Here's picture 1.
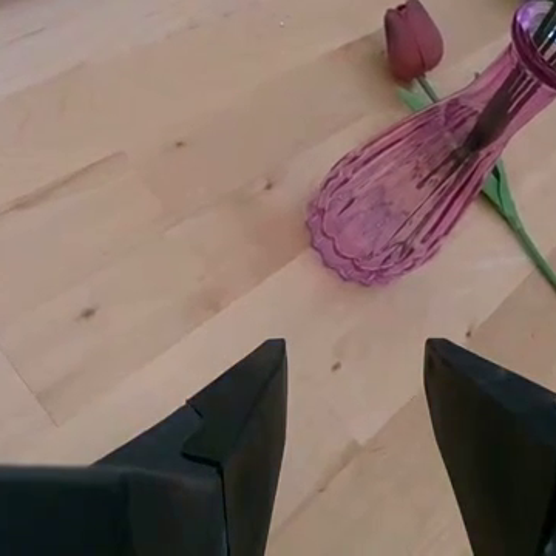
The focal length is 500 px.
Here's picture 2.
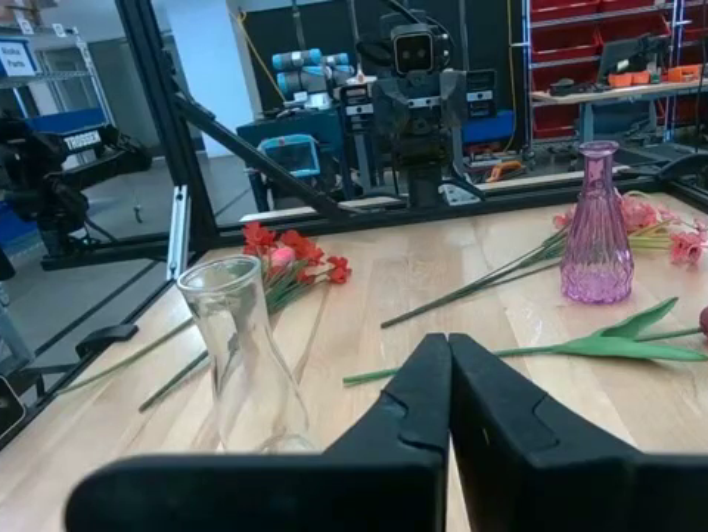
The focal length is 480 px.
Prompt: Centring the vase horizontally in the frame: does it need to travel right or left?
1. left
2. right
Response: 1.

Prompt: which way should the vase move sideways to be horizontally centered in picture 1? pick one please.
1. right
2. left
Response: 2.

